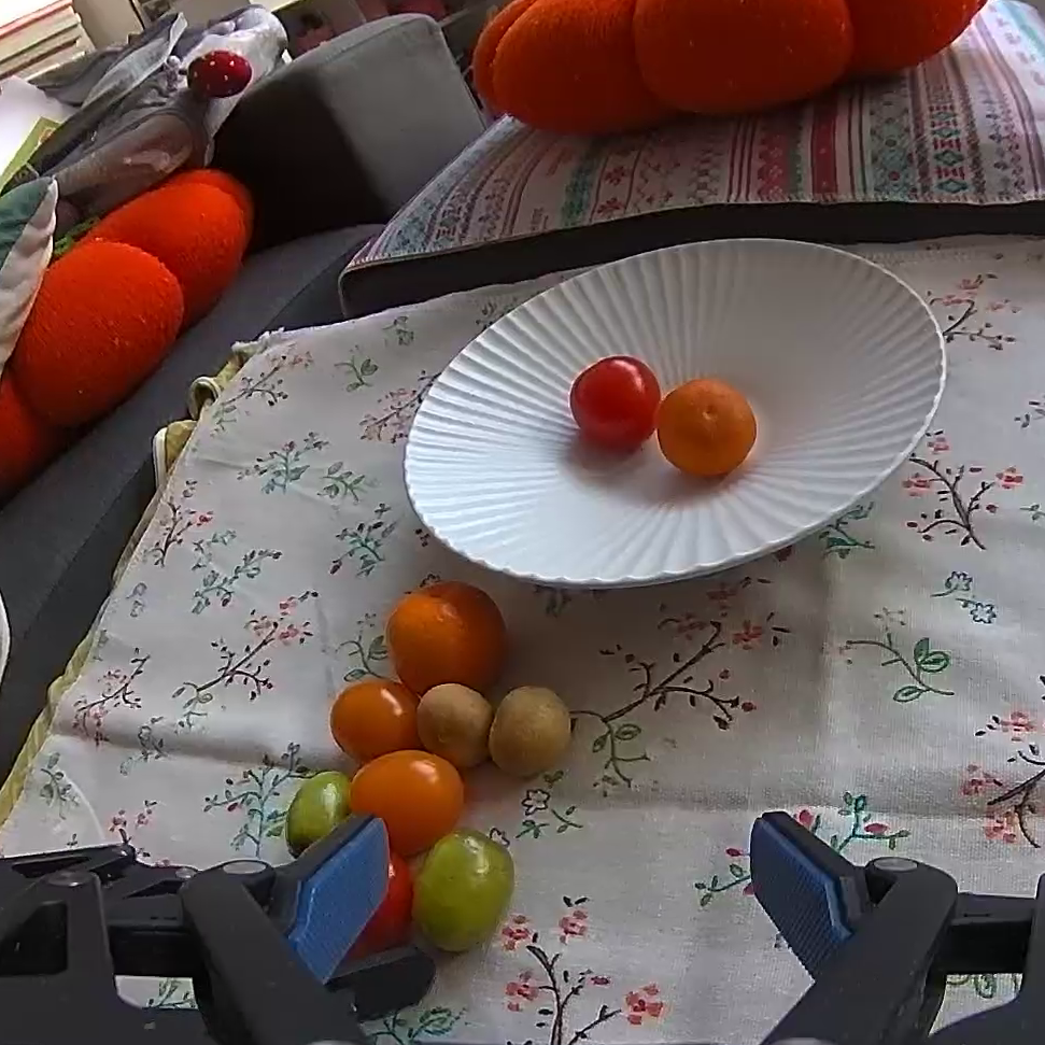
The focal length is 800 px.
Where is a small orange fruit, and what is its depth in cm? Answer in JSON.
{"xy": [707, 426], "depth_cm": 28.1}
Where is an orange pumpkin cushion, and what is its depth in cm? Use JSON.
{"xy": [109, 310], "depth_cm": 46.4}
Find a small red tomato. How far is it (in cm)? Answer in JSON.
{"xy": [617, 393], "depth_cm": 30.9}
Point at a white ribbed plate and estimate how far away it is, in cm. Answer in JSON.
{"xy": [832, 349], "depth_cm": 29.8}
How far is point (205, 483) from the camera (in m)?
0.443
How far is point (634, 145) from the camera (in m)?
0.432
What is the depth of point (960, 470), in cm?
26.8
